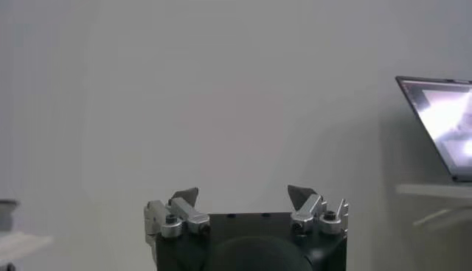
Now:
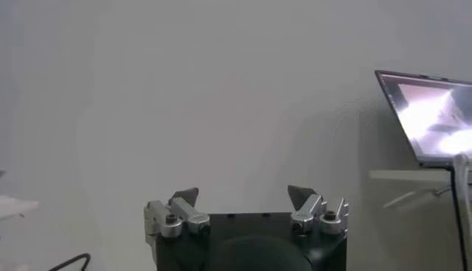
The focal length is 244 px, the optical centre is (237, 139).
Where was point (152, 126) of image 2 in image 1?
[165, 144]
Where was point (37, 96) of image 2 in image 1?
[54, 117]
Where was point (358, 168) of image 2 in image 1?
[382, 181]
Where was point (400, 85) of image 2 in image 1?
[424, 91]
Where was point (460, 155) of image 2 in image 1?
out of view
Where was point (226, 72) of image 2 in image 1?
[239, 86]
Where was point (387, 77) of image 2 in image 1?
[409, 83]
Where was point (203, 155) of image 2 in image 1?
[217, 171]
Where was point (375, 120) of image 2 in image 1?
[397, 129]
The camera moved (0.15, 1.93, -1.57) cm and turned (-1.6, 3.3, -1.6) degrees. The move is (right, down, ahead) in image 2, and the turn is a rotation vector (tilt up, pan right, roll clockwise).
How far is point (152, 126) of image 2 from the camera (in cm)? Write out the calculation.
In image 1: (165, 144)
Lens distortion: small
Without the rotation = (165, 144) rotated by (1.6, -3.3, 1.6) degrees = (149, 135)
Parallax in y = 135 − 126 = 9 px, too small to triangulate
Estimated depth ≈ 51.9 cm
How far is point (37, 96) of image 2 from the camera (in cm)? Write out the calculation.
In image 1: (54, 117)
Lens distortion: small
Without the rotation = (54, 117) rotated by (1.6, -3.3, 1.6) degrees = (31, 103)
Parallax in y = 103 − 96 = 7 px, too small to triangulate
Estimated depth ≈ 48.8 cm
